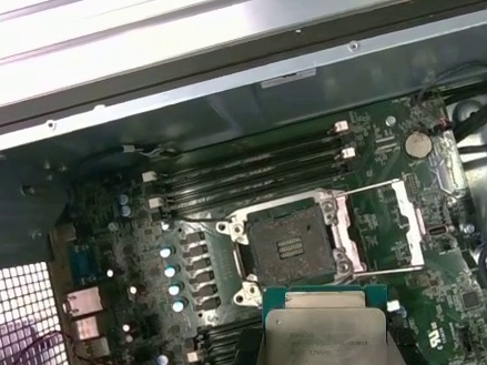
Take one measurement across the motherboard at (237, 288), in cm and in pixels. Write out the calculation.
Physical span ~ 29.6 cm
Edge pixels: (74, 323), (477, 239)
Apparent span = sqrt((477 - 74)**2 + (323 - 239)**2) = 412 px
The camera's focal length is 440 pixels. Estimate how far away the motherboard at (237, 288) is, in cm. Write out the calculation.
Depth = focal length * physical span / apparent span = 440 * 29.6 / 412 = 31.6 cm
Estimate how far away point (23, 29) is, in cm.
37.5
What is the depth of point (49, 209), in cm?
27.9
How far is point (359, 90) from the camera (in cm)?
30.1
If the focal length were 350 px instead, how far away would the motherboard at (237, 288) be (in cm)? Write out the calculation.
Depth = focal length * physical span / apparent span = 350 * 29.6 / 412 = 25.1 cm
